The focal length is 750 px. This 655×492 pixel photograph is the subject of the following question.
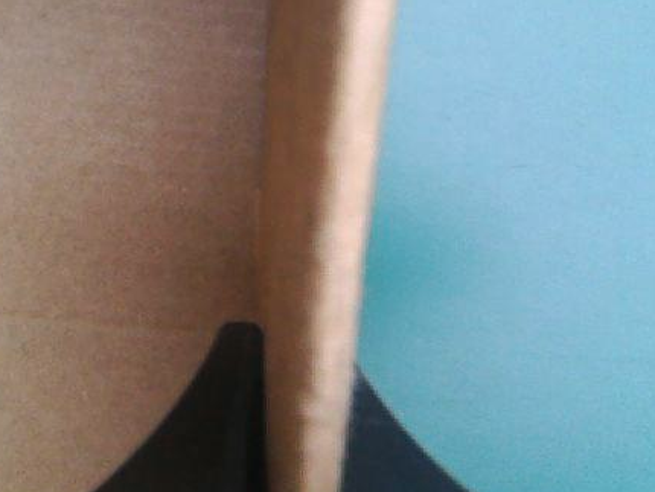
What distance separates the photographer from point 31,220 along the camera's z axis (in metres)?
0.154

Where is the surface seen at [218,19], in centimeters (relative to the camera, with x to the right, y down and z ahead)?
(-2.2, -4.5, 14.6)

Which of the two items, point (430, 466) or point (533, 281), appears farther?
point (533, 281)

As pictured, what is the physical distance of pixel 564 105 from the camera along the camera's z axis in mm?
169

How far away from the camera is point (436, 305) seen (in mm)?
175

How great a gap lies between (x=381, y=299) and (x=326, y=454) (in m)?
0.092

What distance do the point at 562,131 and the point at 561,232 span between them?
2.3cm

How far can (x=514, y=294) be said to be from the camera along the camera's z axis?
0.176 m

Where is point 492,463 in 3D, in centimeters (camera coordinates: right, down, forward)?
(3.8, 5.0, 18.4)

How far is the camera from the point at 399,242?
6.75 inches

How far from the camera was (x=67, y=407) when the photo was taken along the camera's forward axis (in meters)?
0.166

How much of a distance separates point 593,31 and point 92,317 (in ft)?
0.410

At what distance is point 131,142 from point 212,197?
20 mm

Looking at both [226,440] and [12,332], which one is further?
[12,332]

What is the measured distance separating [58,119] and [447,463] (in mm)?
117

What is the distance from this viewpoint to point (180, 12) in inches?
5.72

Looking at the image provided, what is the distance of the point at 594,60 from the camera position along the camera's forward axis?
0.168 meters

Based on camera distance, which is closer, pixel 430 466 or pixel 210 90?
pixel 430 466

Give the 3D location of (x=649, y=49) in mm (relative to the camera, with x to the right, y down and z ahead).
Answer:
(70, -43, 168)

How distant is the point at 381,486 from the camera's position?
78 millimetres

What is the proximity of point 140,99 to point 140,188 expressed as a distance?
18 millimetres
